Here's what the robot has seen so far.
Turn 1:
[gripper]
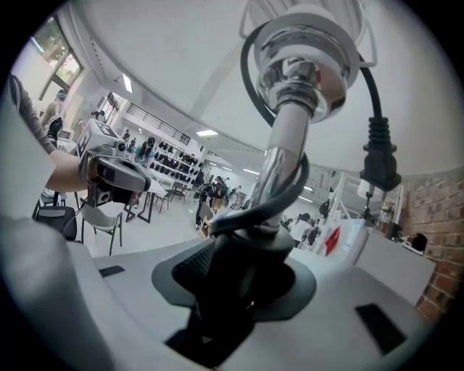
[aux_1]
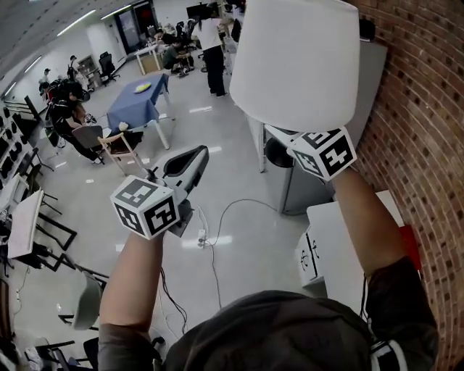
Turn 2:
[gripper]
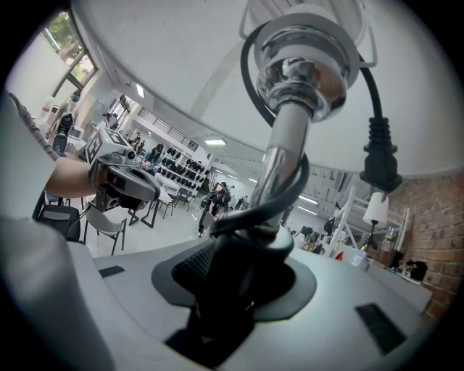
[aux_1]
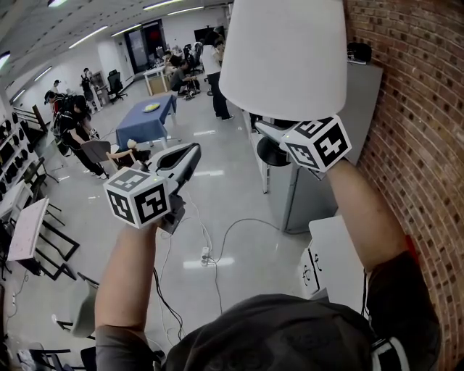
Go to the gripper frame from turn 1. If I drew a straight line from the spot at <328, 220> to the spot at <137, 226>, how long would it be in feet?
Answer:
9.2 feet
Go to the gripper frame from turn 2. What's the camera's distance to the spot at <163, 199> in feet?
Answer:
6.0 feet
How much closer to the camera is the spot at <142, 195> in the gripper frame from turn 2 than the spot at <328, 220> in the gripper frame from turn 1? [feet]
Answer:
1.8 feet
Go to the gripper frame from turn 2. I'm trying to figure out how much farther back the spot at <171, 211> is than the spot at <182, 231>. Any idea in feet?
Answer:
1.7 feet
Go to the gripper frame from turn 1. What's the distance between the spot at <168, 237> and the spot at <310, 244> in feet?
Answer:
8.0 feet
